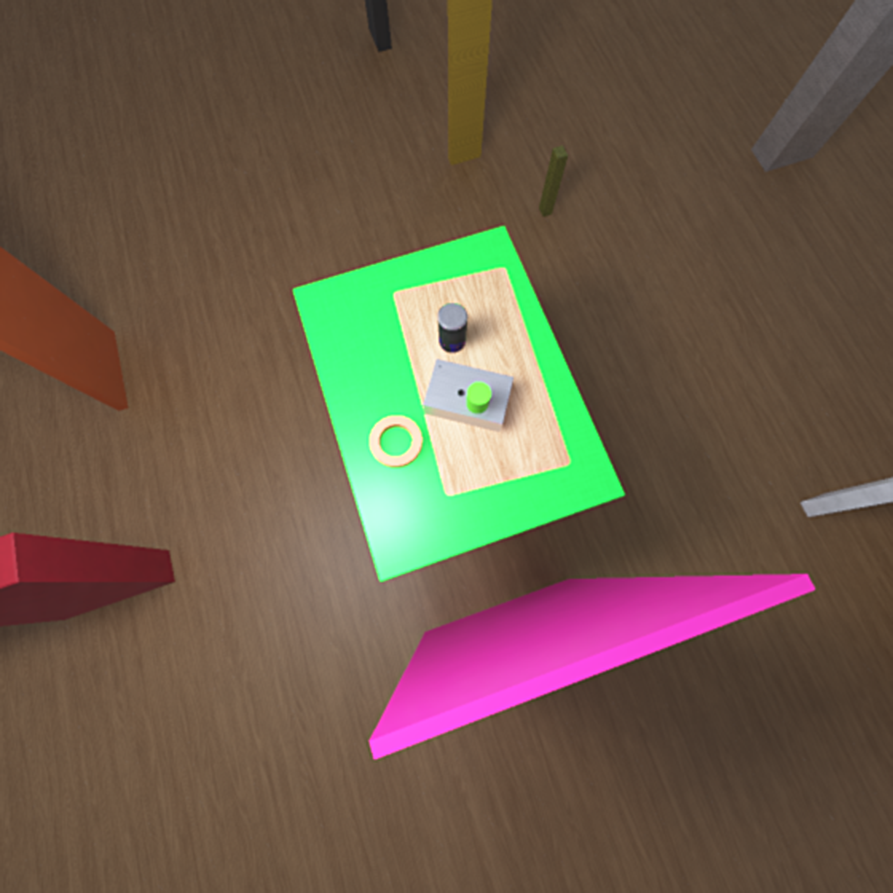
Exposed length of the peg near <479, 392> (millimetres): 60
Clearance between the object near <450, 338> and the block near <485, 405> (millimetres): 47
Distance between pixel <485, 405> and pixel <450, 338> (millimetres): 185
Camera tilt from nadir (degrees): 15
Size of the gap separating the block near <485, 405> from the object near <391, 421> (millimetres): 35
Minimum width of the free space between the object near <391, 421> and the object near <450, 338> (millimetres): 193
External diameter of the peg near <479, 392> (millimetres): 50
